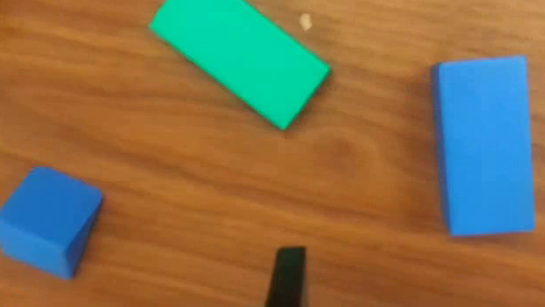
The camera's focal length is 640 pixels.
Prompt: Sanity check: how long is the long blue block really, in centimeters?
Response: 6.0cm

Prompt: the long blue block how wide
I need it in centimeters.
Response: 3.1cm

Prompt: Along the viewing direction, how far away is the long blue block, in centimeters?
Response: 21.8cm

